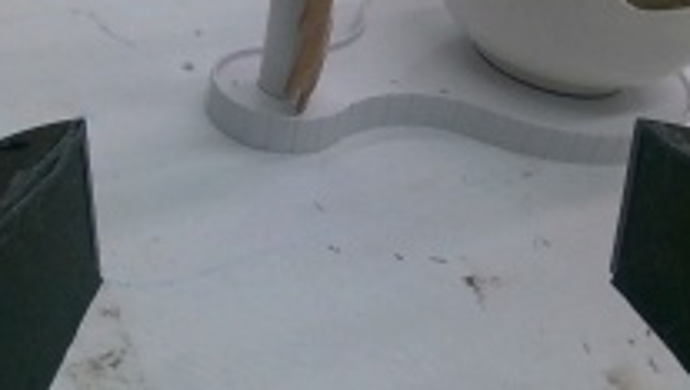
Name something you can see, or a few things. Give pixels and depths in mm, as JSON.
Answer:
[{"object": "white ball-shaped bowl", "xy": [571, 8], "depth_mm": 286}, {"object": "thin white post", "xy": [285, 8], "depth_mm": 267}]

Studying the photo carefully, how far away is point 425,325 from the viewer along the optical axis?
226 millimetres

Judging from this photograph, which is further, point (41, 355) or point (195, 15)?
point (195, 15)

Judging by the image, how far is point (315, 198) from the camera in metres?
0.263

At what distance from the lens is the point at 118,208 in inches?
9.33

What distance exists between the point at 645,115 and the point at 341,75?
14.2 cm

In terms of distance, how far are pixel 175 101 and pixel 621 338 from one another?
0.187 meters

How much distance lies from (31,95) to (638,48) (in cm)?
24.3

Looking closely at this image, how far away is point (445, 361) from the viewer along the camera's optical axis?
217 mm

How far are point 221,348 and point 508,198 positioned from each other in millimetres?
136

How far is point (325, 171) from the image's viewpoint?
278 millimetres

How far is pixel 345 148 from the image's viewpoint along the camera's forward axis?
29.3 centimetres

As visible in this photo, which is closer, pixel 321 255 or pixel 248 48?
pixel 321 255

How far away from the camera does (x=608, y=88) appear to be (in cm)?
32.2

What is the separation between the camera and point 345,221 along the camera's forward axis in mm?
257

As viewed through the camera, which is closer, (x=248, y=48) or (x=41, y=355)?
(x=41, y=355)

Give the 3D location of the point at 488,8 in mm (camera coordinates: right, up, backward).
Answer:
(60, 79, -306)

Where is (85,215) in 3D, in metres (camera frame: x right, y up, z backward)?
(-0.035, -0.003, -0.094)
